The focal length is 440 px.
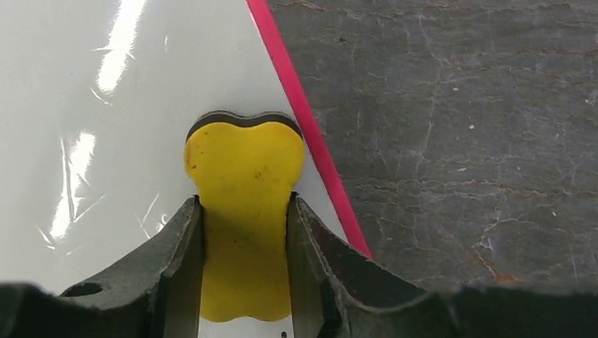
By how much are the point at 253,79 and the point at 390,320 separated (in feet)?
0.38

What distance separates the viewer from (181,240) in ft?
0.33

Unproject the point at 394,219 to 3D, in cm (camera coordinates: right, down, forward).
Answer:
(5.4, 2.9, 25.6)

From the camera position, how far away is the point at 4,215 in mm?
145

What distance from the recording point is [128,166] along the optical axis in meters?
0.15

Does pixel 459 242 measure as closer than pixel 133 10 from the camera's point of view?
No

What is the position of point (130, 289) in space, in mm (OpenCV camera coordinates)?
(-29, 20, 71)

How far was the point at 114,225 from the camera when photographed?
152 millimetres

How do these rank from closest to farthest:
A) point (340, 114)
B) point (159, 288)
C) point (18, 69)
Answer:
point (159, 288) → point (18, 69) → point (340, 114)

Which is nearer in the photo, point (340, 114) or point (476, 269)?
point (476, 269)

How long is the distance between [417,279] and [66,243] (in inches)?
7.05

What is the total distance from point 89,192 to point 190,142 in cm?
4.9

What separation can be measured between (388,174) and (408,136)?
26 mm

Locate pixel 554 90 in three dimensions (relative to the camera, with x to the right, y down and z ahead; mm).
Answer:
(148, -46, 268)

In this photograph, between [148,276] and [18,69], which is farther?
[18,69]

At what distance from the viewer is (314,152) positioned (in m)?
0.16

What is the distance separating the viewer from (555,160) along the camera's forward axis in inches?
10.09

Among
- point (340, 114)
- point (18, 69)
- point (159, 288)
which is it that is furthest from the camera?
point (340, 114)

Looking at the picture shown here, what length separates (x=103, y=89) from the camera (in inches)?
5.47

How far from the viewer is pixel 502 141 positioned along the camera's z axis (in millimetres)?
263

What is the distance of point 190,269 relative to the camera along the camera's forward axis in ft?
0.28

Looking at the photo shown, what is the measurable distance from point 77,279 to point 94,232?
0.02 m

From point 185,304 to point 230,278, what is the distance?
0.07 m
